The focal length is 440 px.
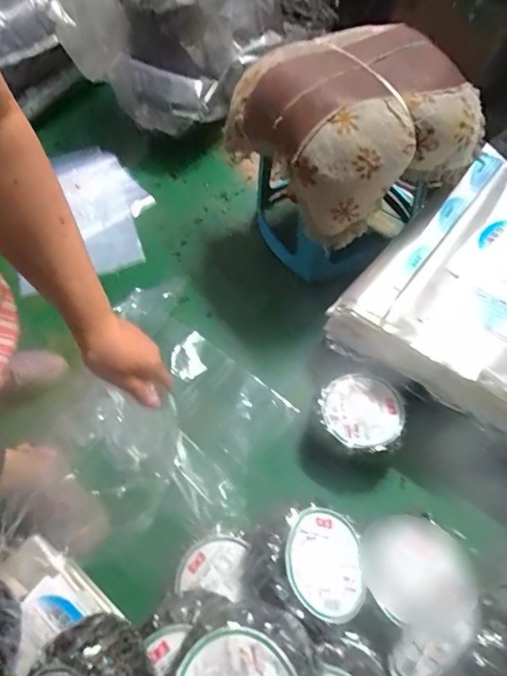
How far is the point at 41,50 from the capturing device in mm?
1250

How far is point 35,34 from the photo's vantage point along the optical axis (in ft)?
4.036

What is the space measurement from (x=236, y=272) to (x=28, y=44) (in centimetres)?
87.4

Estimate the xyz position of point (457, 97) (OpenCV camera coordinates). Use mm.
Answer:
(385, -454, 839)

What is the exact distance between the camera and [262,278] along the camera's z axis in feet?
3.848

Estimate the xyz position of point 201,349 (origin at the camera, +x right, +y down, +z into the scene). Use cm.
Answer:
(-12.1, 2.6, 102.9)

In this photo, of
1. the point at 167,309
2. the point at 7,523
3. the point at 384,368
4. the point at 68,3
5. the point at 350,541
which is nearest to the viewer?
the point at 350,541

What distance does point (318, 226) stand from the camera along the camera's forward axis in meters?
0.887

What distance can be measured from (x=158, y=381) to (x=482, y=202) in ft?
2.934

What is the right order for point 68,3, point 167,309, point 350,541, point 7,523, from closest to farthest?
point 350,541 → point 7,523 → point 167,309 → point 68,3

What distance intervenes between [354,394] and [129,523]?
482 mm

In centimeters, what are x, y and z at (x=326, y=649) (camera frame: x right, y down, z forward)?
(9.7, 41.4, 59.1)

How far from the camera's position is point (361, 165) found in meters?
0.802

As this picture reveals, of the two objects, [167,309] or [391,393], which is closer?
[391,393]

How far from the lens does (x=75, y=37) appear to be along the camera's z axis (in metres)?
1.230

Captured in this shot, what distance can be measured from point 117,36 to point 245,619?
4.632 ft

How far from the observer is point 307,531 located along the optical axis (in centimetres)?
67.0

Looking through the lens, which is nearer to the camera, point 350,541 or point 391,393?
point 350,541

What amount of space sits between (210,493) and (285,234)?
26.74 inches

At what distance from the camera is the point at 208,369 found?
100.9 cm

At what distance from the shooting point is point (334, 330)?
943mm

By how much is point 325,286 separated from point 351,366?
8.53 inches

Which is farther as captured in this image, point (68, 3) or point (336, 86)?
point (68, 3)
